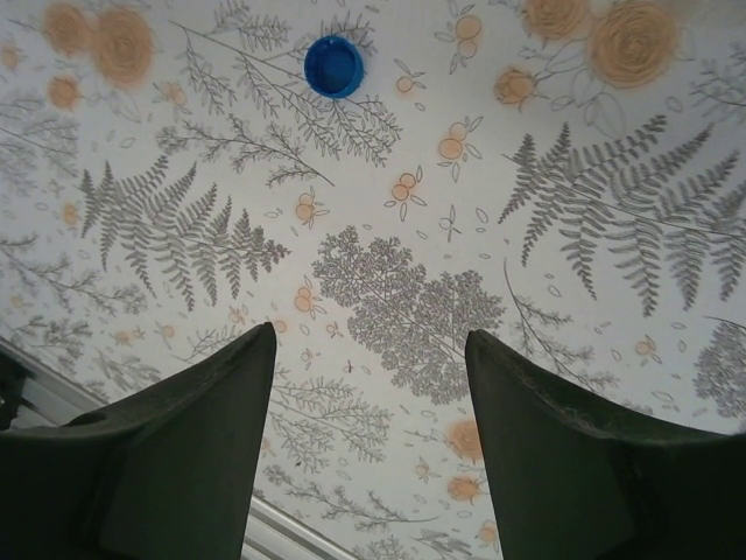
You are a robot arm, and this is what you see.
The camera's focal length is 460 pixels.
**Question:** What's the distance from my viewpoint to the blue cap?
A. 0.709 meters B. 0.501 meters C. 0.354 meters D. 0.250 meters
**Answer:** D. 0.250 meters

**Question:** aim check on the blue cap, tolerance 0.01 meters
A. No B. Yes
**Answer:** A. No

